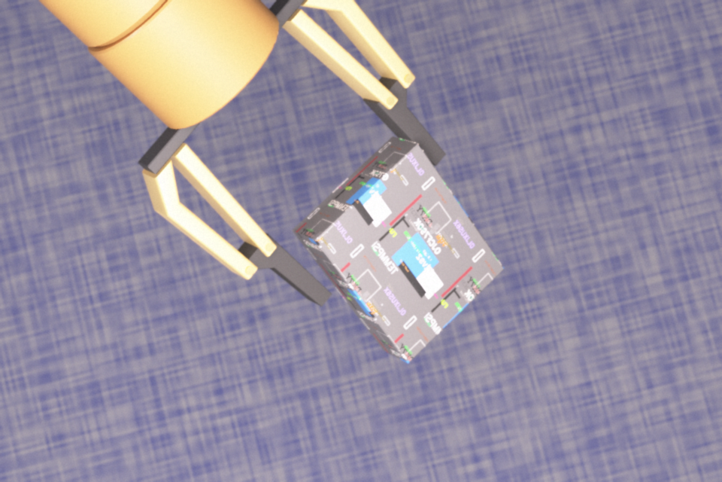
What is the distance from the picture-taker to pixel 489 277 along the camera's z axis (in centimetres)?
79.4

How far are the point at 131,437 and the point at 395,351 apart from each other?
0.35m

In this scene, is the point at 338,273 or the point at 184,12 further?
the point at 338,273

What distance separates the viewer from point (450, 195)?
2.537 feet

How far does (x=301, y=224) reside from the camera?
30.06 inches

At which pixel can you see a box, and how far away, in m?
(399, 248), 0.765 m

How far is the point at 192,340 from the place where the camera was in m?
1.08

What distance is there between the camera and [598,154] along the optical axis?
1.10 metres

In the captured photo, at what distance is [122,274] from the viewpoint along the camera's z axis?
1083 mm

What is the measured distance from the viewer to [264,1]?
1111 mm

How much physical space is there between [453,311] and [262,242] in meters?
0.12

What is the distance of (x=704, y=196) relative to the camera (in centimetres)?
109.2

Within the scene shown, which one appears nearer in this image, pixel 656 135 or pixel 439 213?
pixel 439 213

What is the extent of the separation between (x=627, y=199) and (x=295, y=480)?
316mm

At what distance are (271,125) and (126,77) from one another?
41.7 centimetres

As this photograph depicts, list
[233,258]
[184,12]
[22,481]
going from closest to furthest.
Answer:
[184,12]
[233,258]
[22,481]

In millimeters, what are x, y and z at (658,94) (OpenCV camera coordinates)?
(220, -108, 1102)

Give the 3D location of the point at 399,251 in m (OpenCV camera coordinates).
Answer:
(0.020, 0.006, 0.765)
